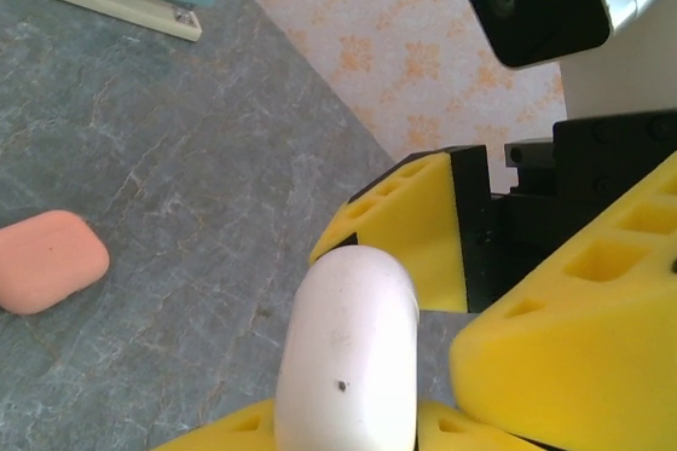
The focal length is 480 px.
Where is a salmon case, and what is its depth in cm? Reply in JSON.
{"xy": [39, 261], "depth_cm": 23.1}
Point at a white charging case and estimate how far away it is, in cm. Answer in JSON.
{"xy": [349, 373], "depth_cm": 6.2}
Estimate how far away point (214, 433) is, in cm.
7.3
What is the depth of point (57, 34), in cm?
34.5
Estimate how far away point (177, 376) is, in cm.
27.0
